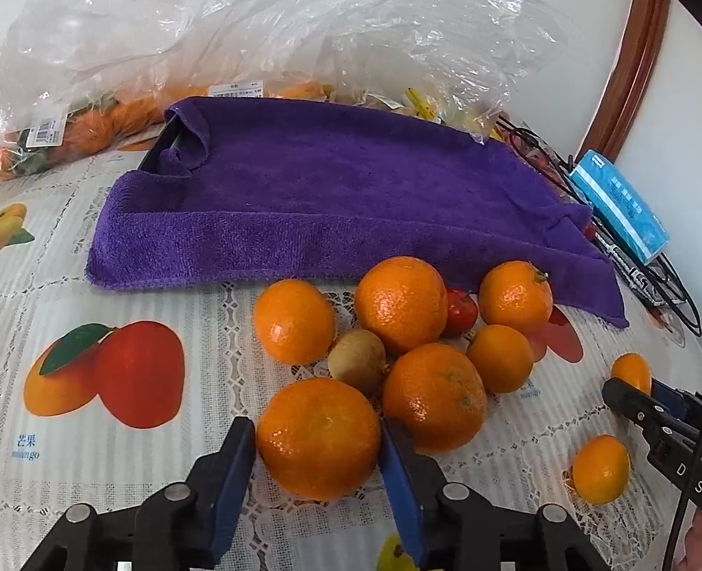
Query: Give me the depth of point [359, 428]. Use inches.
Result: 4 in
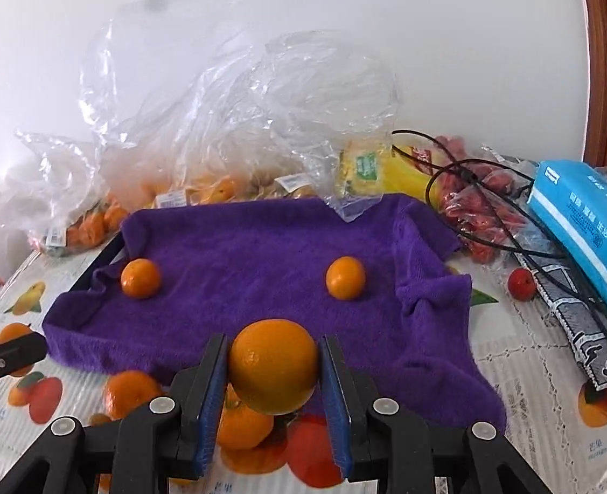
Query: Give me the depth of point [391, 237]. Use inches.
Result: 13 in
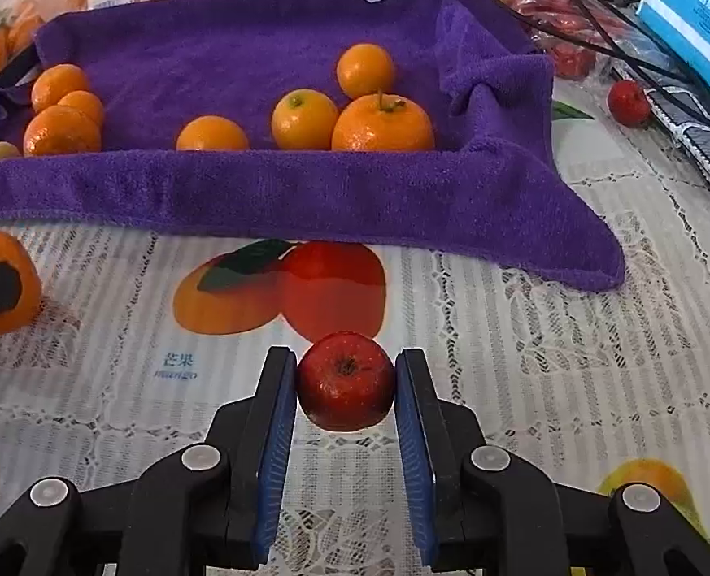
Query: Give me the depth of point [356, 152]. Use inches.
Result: 7 in
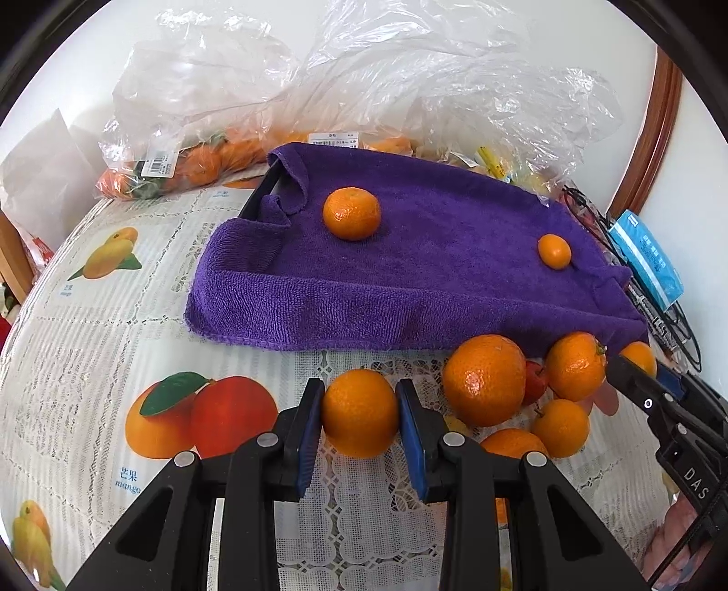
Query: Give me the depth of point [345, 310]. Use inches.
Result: 5 in
